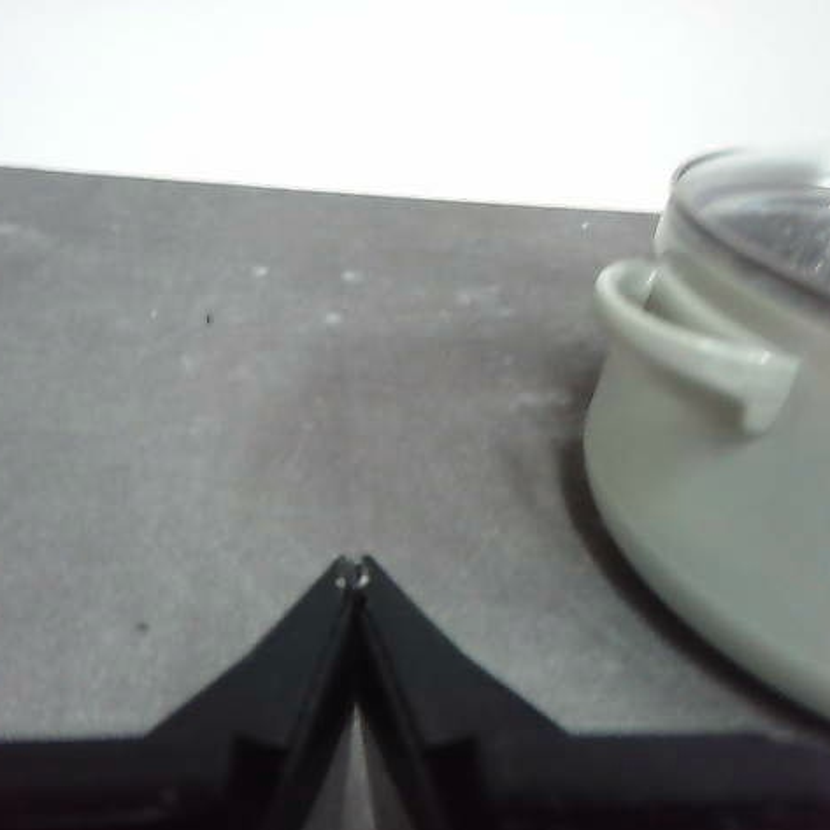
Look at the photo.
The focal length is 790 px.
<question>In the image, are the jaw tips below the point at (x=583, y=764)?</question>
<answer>no</answer>
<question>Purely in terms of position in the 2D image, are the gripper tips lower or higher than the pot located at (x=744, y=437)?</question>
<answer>lower</answer>
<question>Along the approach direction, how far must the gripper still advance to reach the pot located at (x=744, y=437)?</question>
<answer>110 mm</answer>
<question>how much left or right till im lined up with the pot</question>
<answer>118 mm right</answer>
